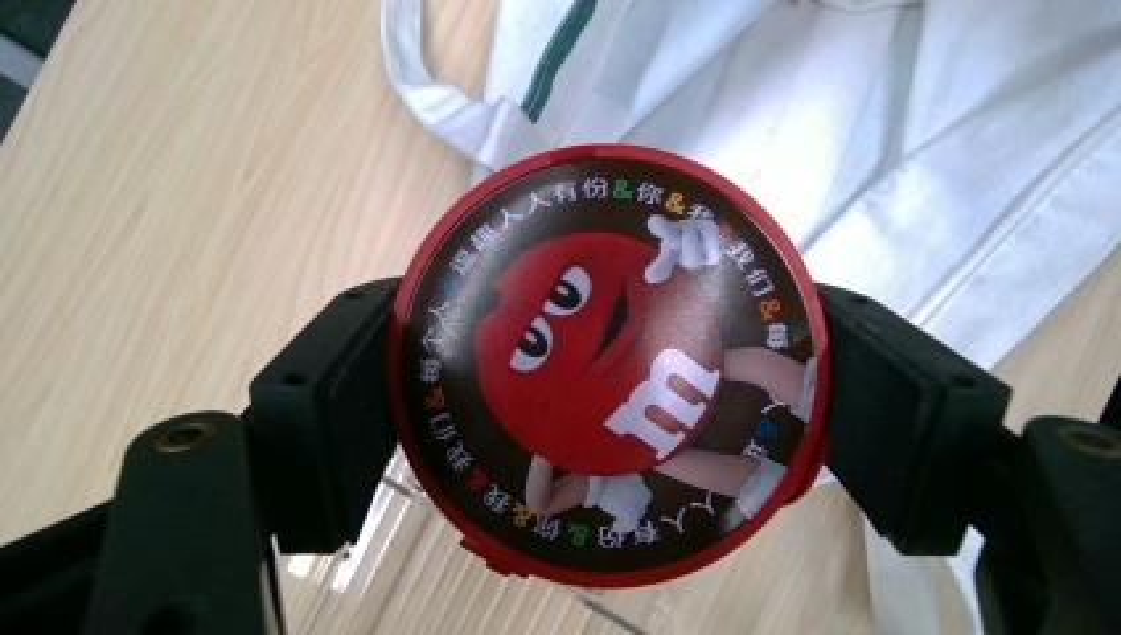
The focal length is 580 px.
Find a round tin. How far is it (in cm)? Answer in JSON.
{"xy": [609, 350], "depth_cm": 7.3}
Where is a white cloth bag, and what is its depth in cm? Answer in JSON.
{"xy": [908, 120], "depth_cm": 25.6}
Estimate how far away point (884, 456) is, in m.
0.07
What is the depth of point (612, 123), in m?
0.25
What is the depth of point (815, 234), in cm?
26.7
